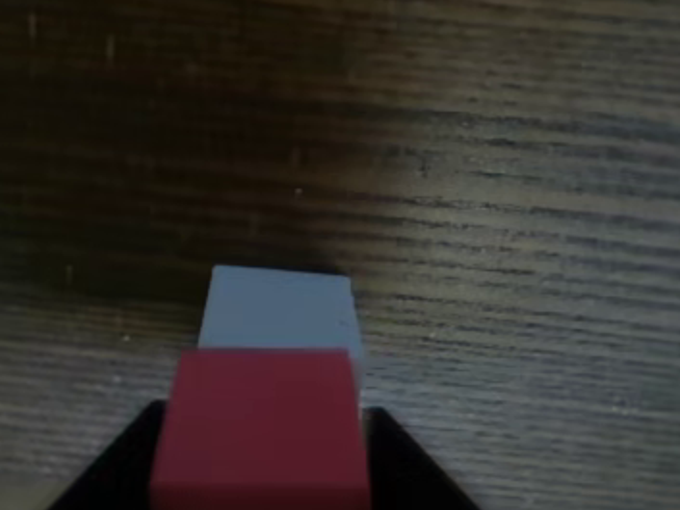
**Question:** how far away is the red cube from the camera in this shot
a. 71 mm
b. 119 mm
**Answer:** a

